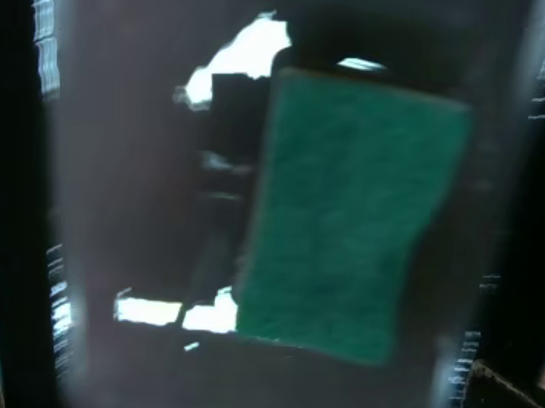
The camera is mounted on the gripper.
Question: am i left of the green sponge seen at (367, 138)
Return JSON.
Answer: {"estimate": true}

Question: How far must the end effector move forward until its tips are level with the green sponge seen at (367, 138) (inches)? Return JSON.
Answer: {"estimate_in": 3.8}

